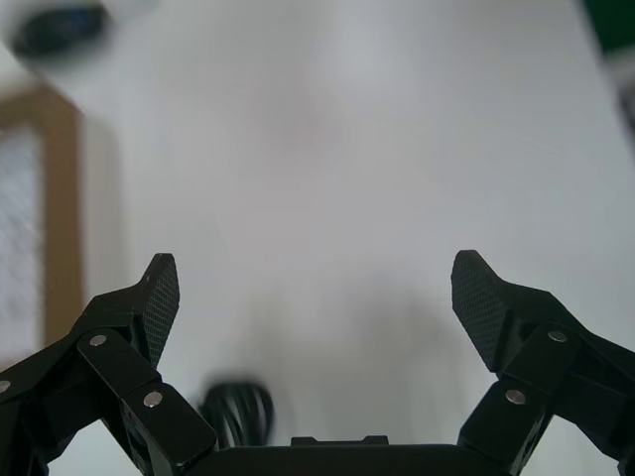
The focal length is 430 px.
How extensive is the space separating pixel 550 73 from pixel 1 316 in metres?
0.482

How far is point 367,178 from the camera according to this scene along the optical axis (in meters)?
0.323

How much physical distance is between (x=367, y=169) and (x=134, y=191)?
193 mm

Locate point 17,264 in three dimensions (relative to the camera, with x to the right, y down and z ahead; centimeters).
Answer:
(-26.9, 2.3, 36.6)

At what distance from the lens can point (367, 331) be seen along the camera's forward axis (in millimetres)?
294

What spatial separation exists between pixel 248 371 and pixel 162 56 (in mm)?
289

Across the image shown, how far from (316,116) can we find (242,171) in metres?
0.072

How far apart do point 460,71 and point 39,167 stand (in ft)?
1.223

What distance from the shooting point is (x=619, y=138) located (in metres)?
0.302

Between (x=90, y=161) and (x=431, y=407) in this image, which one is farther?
(x=90, y=161)

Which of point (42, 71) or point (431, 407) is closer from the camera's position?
point (431, 407)

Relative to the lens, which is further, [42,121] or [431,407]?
[42,121]

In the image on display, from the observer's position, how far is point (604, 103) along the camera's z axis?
310 mm

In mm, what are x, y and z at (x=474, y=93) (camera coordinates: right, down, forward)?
(114, -106, 325)

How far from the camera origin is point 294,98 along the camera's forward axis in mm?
350

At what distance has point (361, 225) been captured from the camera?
0.314m

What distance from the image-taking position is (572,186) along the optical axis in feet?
0.973

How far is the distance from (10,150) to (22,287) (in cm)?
13.8

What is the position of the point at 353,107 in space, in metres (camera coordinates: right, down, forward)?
(0.027, -0.101, 0.339)

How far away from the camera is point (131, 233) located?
34.4 cm

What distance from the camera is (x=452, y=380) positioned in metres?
0.279
